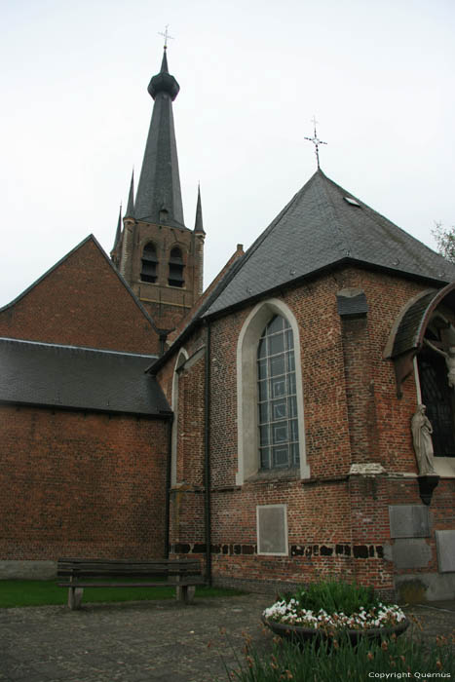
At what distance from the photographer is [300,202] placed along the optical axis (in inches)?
611

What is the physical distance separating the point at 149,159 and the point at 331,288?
33.3m

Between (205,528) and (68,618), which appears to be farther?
(205,528)

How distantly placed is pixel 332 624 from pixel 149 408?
1172 cm

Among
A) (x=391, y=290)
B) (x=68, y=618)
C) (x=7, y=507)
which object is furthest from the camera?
(x=7, y=507)

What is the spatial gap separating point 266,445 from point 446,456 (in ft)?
12.3

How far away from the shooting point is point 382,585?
8.98 metres

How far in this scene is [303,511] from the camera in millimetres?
10398

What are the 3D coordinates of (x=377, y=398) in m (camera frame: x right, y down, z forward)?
(2.83, 1.09, 10.17)

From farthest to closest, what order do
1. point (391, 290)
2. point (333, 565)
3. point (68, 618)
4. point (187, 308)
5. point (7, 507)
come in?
1. point (187, 308)
2. point (7, 507)
3. point (391, 290)
4. point (333, 565)
5. point (68, 618)

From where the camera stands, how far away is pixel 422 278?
1180cm

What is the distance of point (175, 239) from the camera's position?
39.4m

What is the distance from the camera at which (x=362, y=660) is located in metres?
3.58

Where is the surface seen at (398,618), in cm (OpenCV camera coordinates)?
(174, 281, 548)

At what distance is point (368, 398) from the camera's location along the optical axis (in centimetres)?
1009

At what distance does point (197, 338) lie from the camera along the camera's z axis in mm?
14805

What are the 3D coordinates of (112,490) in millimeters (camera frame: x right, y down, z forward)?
(-3171, 4125, 14898)

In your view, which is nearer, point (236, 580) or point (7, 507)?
point (236, 580)

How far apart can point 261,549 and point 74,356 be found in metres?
10.4

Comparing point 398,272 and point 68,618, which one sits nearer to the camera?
point 68,618

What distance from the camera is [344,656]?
11.9 feet

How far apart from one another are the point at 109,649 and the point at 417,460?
6476 millimetres

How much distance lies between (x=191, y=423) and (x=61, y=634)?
678 centimetres
